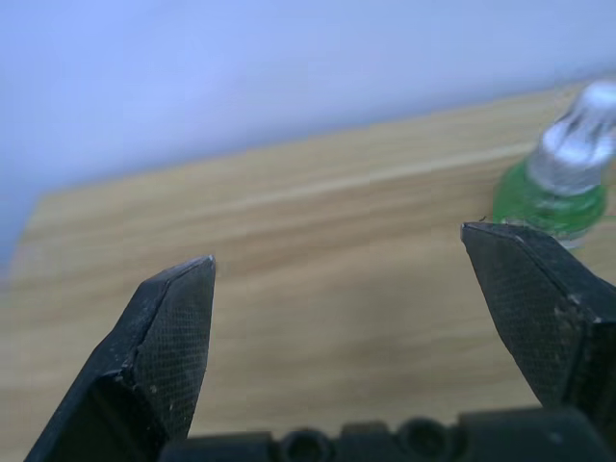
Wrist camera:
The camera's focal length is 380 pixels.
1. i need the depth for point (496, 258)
The depth is 3.4 inches.
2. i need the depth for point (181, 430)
The depth is 2.8 inches.
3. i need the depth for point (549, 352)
The depth is 2.7 inches.
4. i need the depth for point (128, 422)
The depth is 2.4 inches.
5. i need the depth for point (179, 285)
The depth is 3.2 inches.
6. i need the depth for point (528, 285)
The depth is 2.9 inches.
